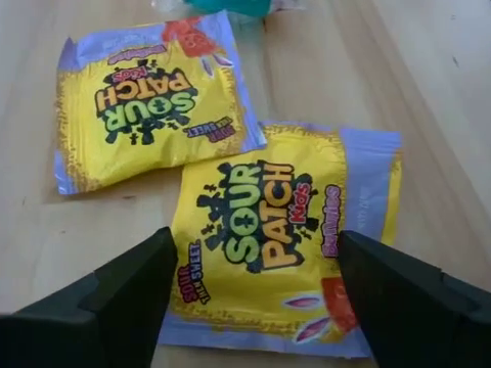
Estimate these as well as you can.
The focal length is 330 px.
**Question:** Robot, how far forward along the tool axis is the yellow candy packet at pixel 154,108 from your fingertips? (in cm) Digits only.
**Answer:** 2.8

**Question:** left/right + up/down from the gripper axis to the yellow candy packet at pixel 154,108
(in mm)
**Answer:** left 37; up 41

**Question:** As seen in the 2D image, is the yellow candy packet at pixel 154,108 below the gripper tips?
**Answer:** no

